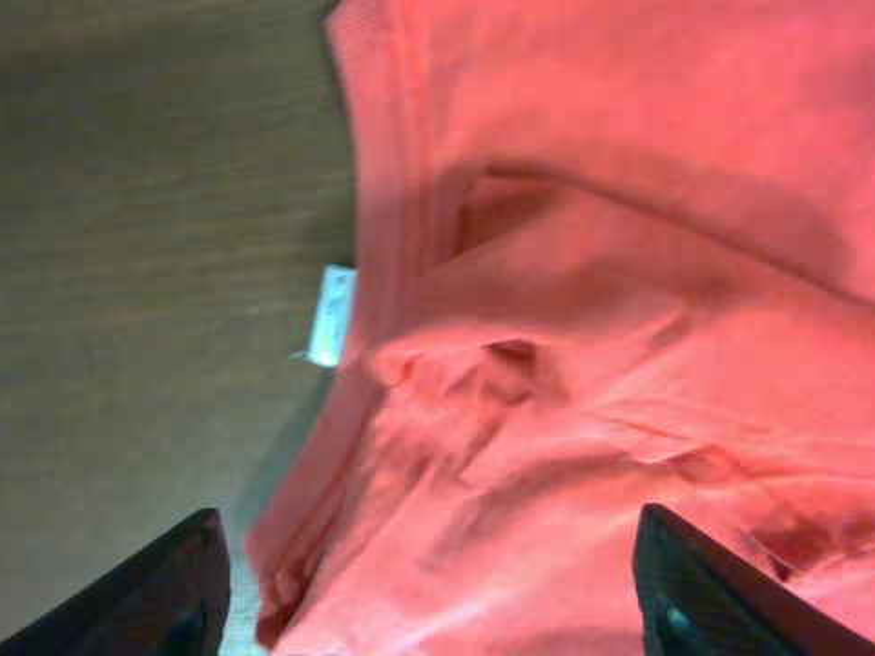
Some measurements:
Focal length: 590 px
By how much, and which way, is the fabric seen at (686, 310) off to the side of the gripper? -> right: 7.5 centimetres
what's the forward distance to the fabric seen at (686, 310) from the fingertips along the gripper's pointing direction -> 8.9 centimetres
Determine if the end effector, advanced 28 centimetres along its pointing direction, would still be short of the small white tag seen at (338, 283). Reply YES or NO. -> NO
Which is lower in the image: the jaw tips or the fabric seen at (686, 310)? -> the jaw tips
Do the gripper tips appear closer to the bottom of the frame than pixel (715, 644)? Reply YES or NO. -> NO
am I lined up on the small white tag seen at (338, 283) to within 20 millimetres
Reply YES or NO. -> NO
